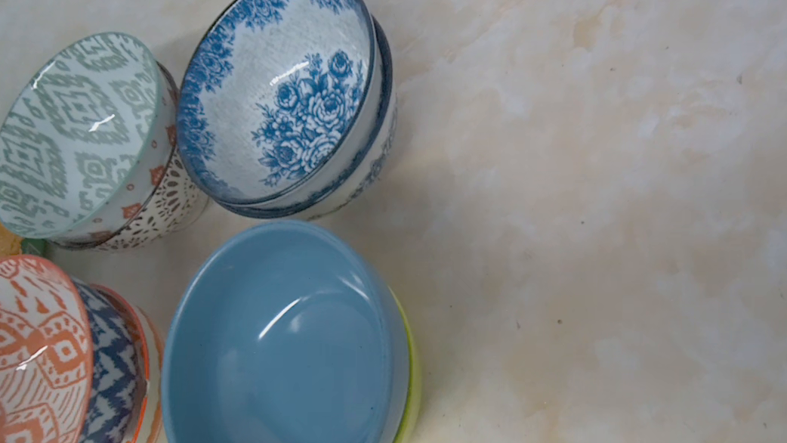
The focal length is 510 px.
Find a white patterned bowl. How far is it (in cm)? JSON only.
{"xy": [82, 146], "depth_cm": 30.7}
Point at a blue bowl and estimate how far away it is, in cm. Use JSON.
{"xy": [283, 379], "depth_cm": 24.5}
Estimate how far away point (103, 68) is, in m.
0.306
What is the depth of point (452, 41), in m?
0.299
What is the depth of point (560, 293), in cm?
24.6
